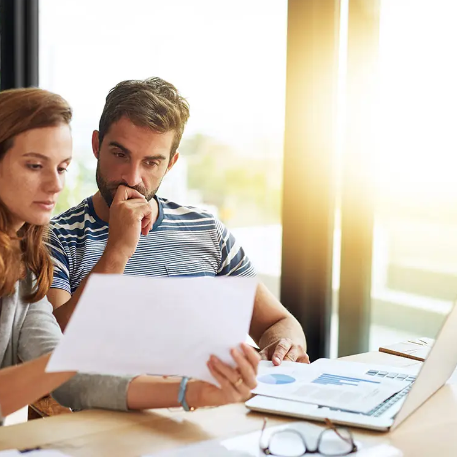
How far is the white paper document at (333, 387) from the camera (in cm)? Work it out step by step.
Opposite edges: (259, 362), (407, 388)
Real span ≈ 27.6 cm
Span in pixels = sqrt((407 - 259)^2 + (388 - 362)^2) = 150 px
Focal length ≈ 750 px
Distance = focal length * real span / span in pixels = 750 * 27.6 / 150 = 138.0 cm
